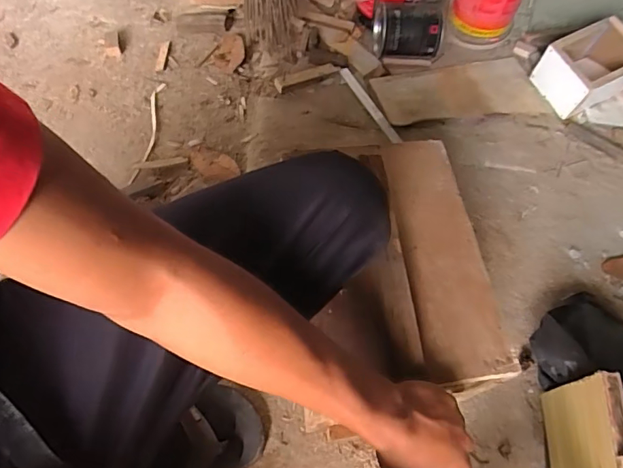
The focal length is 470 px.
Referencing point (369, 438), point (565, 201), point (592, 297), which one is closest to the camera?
point (369, 438)

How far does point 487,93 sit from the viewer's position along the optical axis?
3.243ft

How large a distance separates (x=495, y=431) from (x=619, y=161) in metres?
0.610

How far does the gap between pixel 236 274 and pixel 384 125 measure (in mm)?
692

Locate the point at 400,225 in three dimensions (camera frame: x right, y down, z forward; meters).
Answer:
(0.112, -0.011, 0.584)

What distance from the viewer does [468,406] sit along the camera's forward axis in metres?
0.686

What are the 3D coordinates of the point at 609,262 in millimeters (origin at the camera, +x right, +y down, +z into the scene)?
(523, 50, 815)

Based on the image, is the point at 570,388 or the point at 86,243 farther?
the point at 570,388

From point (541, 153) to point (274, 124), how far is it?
21.14 inches

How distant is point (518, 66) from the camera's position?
1055mm

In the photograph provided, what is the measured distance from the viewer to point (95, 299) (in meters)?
0.273

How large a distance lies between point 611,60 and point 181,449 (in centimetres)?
105.0

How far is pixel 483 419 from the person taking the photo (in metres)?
0.678

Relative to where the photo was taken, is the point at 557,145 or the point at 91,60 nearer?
the point at 557,145

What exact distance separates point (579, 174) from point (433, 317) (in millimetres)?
583

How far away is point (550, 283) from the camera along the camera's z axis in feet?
2.590

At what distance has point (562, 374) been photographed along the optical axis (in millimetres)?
638

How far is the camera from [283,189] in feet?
1.349

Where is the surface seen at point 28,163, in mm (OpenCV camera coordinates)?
(-127, -32, 216)

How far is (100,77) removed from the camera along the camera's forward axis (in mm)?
1037

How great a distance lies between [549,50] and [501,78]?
0.107 m

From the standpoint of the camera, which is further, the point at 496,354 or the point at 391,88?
the point at 391,88

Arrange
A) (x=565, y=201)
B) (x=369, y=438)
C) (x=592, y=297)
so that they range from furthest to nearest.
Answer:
(x=565, y=201)
(x=592, y=297)
(x=369, y=438)
